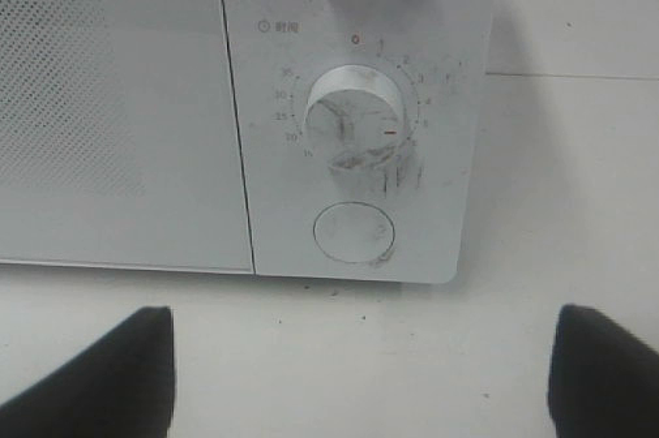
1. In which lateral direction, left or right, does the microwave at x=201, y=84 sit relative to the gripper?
Left
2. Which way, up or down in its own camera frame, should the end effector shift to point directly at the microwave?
Up
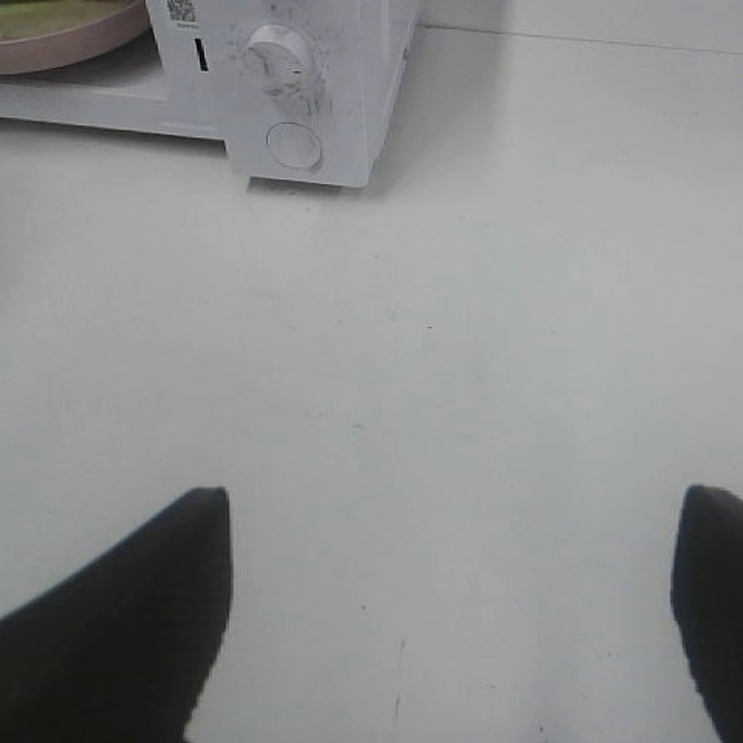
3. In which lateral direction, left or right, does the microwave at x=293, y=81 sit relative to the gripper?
Left
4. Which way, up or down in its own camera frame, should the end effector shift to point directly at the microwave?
Up
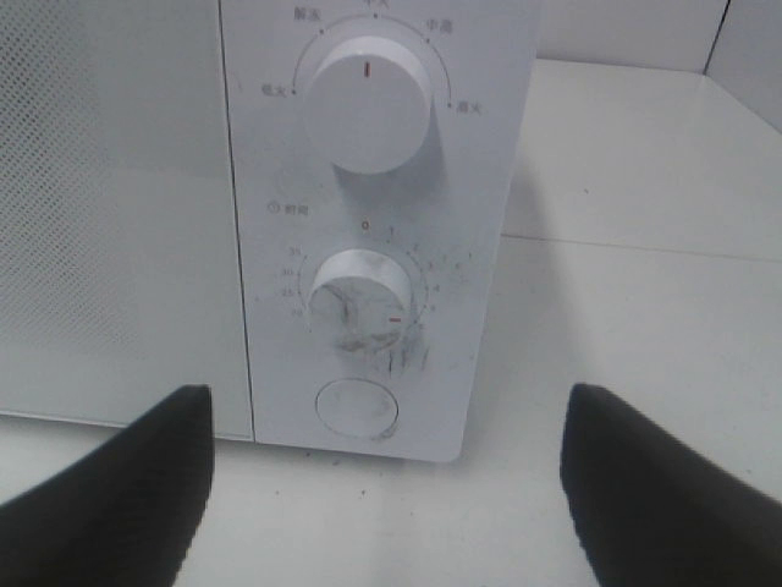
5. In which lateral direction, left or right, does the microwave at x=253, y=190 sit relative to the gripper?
Left
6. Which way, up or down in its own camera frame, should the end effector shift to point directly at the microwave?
Up
